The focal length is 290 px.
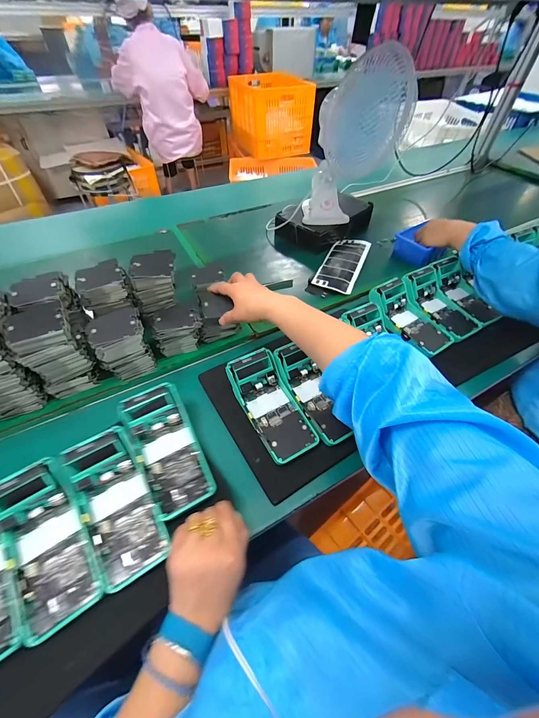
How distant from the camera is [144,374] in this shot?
499mm

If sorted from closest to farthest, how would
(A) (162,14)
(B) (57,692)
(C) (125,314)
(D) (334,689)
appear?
(D) (334,689) < (B) (57,692) < (C) (125,314) < (A) (162,14)

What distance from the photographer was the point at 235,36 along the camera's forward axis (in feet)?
5.96

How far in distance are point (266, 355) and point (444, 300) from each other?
41.9 centimetres

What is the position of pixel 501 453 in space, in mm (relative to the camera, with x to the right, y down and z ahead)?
(183, 75, 228)

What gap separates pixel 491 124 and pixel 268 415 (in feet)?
4.17

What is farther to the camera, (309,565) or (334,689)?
(309,565)

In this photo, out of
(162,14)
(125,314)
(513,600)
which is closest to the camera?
(513,600)

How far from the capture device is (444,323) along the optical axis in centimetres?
57.2

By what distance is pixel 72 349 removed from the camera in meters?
0.40

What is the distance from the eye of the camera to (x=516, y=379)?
61.2 centimetres

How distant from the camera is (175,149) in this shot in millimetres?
1900

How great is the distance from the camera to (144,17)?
1.49 metres

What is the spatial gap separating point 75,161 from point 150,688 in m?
2.10

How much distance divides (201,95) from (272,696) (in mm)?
2513

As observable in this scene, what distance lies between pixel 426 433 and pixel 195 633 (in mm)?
285

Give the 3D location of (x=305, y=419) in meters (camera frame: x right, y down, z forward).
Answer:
(0.055, 0.093, 0.442)

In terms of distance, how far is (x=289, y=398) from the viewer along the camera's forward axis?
464 millimetres

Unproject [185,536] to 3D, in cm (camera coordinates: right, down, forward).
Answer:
(-8.7, 18.4, 29.8)

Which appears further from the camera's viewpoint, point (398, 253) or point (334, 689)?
point (398, 253)

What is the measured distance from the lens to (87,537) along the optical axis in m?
0.34

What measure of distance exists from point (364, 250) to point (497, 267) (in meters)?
0.29
